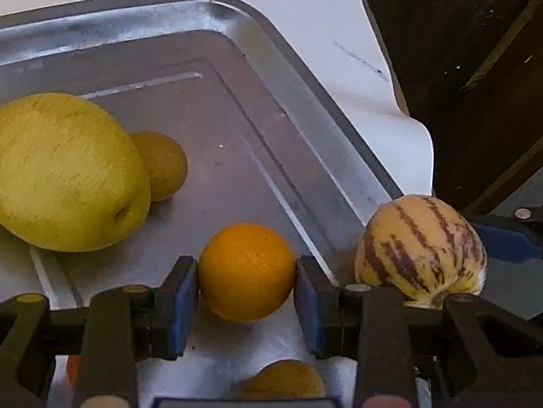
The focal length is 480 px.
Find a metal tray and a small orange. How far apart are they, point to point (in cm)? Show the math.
Metal tray: at (193, 66), depth: about 24.9 cm
Small orange: at (247, 268), depth: about 13.5 cm
Offset across the image: about 8.3 cm
Depth offset = 24.9 - 13.5 = 11.4 cm
Distance = sqrt(offset across the image^2 + depth offset^2) = sqrt(8.3^2 + 11.4^2) = 14.1 cm
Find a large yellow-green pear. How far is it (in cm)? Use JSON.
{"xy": [48, 163], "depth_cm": 13.5}
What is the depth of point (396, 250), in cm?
16.0
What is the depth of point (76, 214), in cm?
13.8
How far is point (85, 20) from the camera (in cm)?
22.8
